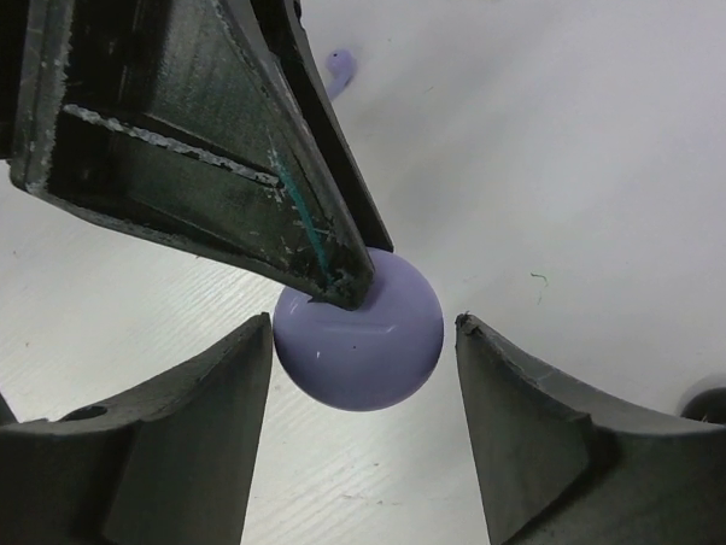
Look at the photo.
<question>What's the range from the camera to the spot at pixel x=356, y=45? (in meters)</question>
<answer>Roughly 0.27 m</answer>
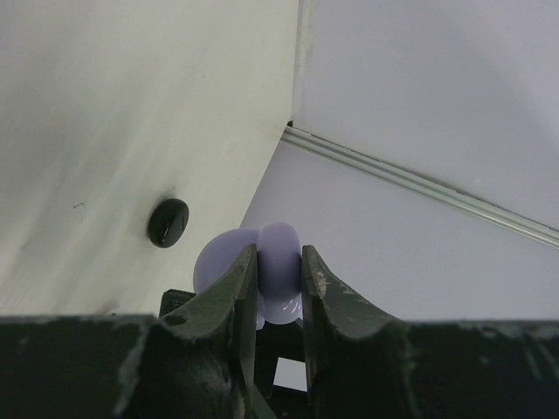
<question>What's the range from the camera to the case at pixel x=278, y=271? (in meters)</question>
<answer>Roughly 0.14 m</answer>
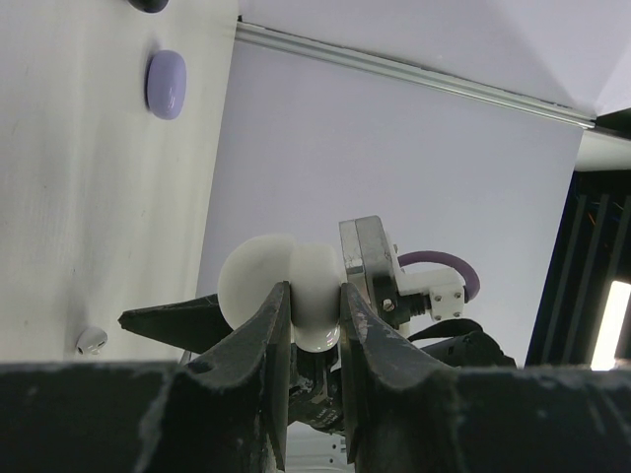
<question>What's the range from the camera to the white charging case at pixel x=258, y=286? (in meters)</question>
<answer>Roughly 0.15 m</answer>
